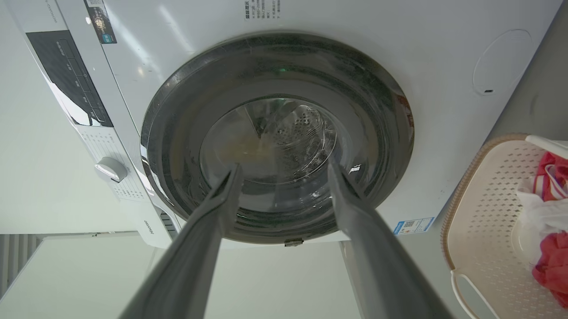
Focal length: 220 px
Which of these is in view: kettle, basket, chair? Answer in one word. Basket
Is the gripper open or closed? The gripper is open.
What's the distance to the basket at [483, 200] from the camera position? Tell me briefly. Around 41.3 cm.
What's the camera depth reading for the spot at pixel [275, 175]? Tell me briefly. Estimated at 52.8 cm.
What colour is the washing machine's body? White
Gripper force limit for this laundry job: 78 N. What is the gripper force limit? 78 N
